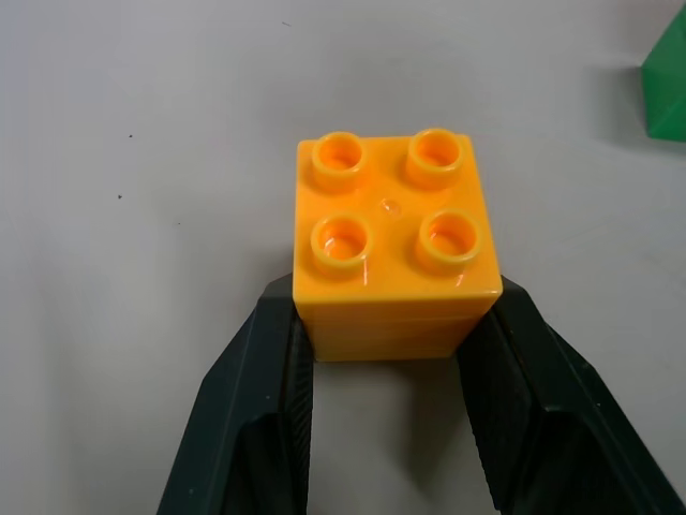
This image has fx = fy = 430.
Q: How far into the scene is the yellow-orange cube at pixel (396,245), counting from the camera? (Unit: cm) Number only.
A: 7
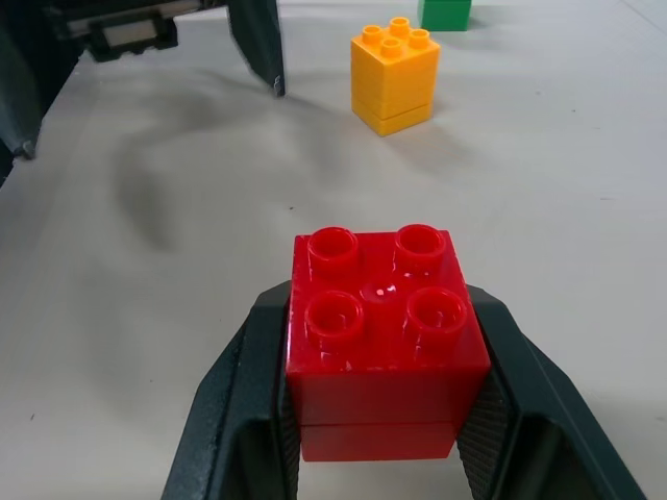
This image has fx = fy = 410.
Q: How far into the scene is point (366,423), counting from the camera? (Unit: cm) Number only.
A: 7
